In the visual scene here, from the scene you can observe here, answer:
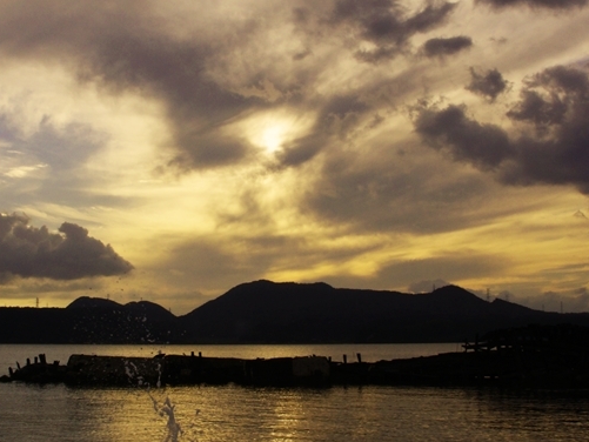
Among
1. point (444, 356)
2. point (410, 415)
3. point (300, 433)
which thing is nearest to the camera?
point (300, 433)

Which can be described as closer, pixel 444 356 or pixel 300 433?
pixel 300 433

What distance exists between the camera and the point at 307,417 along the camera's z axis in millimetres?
40742

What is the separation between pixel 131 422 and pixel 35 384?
35.0 m

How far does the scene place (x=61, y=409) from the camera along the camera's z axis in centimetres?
4580

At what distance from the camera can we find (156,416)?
41279mm

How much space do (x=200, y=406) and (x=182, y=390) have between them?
15.1m

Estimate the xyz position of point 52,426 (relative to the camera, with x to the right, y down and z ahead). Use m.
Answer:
(-12.79, 10.85, 36.94)

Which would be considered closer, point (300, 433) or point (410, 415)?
point (300, 433)

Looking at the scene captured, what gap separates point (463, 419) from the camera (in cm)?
4028

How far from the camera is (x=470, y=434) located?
111 feet

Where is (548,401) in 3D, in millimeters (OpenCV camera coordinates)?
(17703, 12776, 52185)

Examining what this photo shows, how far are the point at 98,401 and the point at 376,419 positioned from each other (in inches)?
879

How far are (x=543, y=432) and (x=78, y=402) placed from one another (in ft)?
104

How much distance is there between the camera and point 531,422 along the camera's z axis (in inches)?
1534

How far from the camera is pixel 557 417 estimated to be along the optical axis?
41.7 metres

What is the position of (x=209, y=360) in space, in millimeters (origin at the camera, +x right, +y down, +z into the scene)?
(-8708, 14322, 73373)

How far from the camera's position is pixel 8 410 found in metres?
44.9

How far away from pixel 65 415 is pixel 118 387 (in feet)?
78.3

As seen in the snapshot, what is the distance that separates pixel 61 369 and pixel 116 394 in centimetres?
1798

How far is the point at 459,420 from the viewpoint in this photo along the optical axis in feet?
130

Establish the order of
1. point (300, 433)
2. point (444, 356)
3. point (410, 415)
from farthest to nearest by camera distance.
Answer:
1. point (444, 356)
2. point (410, 415)
3. point (300, 433)
